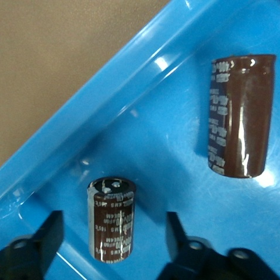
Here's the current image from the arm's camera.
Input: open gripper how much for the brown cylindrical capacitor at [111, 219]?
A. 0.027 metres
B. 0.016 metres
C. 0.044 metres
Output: A.
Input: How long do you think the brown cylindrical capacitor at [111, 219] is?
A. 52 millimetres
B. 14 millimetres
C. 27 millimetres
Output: A.
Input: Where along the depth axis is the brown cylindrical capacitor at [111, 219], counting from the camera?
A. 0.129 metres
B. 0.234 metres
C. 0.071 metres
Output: A.
